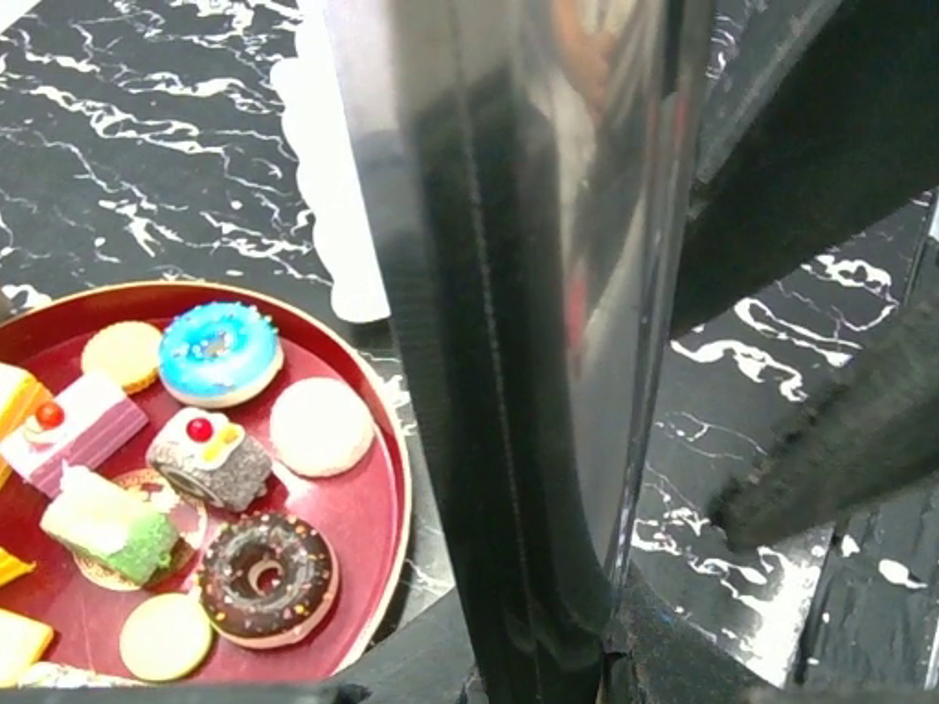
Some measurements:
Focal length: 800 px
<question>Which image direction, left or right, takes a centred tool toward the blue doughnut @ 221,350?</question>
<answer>Left.</answer>
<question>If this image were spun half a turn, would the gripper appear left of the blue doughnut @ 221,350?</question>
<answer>Yes.</answer>
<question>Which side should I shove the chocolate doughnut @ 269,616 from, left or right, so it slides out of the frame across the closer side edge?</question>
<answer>Right.</answer>
